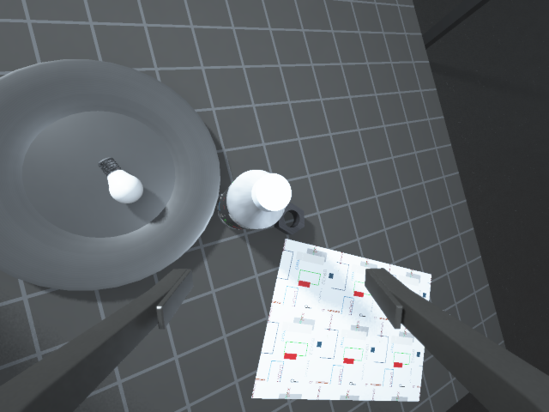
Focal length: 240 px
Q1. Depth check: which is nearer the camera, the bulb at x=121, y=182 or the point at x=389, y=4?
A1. bulb at x=121, y=182

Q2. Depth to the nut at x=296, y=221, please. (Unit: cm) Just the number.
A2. 34.0

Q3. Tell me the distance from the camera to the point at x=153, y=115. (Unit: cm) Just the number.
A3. 29.1

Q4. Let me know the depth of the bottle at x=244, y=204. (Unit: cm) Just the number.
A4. 20.6

